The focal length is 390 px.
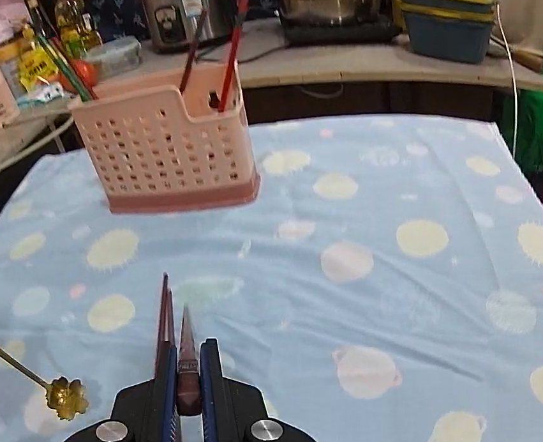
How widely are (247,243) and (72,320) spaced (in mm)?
184

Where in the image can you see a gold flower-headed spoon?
(60, 393)

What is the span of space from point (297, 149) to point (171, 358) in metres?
0.443

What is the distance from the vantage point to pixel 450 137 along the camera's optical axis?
1.710 feet

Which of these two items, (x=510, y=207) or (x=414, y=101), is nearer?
(x=510, y=207)

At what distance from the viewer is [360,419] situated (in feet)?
0.759

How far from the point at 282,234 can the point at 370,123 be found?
0.910 ft

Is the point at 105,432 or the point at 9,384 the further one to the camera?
the point at 9,384

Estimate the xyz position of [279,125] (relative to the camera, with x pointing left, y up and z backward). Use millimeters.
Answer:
(-16, 144, -591)

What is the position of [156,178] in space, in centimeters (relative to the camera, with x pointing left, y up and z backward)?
(12.7, 4.9, -42.7)

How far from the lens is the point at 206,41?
96.8 centimetres

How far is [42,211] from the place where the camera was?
49.6cm

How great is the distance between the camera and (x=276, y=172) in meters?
0.481

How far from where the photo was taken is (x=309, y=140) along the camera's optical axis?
0.538 meters

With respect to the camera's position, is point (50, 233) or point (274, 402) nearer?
point (274, 402)

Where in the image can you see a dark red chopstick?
(188, 371)

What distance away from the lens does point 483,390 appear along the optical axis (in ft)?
0.764

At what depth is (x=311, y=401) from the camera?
0.247 meters

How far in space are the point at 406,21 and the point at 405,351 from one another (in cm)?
74.0
